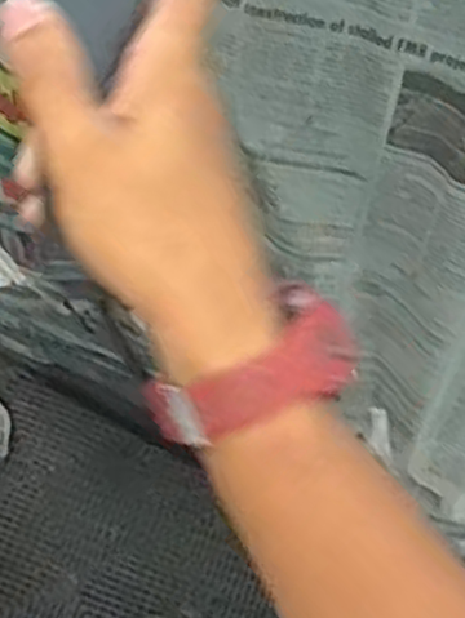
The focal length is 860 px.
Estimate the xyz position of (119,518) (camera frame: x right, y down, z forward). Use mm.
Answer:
(-204, 378, 1582)

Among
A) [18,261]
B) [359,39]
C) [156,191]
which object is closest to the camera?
[156,191]

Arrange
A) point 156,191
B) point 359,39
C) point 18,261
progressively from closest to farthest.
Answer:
point 156,191
point 359,39
point 18,261

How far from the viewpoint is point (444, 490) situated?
2.304 feet

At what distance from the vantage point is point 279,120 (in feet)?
1.876

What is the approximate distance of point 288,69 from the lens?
54.8 centimetres

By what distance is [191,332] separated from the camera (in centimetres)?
30.3

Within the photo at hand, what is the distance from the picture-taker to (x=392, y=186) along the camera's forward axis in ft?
1.912

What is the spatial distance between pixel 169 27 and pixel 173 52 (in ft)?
0.033

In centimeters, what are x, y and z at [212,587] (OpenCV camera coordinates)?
(-3.4, 48.2, 150.8)

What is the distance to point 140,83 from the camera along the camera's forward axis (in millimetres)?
301

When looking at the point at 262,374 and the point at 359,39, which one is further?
the point at 359,39

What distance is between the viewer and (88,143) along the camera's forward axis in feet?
0.943

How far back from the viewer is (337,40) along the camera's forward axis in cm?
52.7

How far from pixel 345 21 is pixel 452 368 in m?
0.264

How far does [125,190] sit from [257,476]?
111 millimetres

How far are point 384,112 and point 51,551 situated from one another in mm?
1238

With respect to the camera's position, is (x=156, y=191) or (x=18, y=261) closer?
(x=156, y=191)

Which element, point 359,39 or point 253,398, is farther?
point 359,39

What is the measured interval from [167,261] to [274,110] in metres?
0.298

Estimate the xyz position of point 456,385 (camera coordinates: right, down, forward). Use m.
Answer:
(0.168, 0.057, 0.645)

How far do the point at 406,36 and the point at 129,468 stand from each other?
1.232 meters

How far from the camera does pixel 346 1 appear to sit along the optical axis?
0.509 meters
